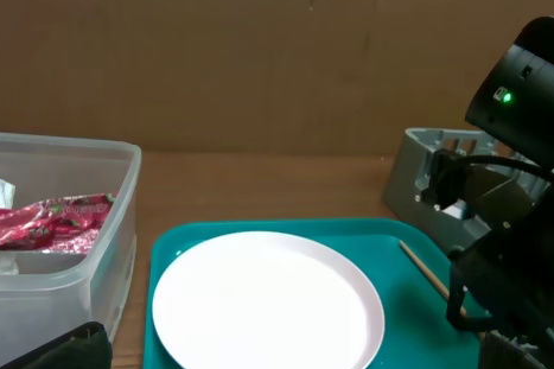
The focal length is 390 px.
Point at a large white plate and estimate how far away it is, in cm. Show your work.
Pixel: (269, 318)
Endpoints: (153, 317), (383, 317)
Span in pixels = 383 − 153 = 230 px
Actual span ≈ 18.4 cm
Distance from the camera = focal length × actual span / span in pixels = 390 × 18.4 / 230 = 31.2 cm
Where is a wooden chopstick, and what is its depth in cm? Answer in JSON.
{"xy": [439, 285], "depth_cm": 39.5}
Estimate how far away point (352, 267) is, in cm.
36.9
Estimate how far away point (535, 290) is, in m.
0.243
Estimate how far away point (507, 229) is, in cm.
26.0
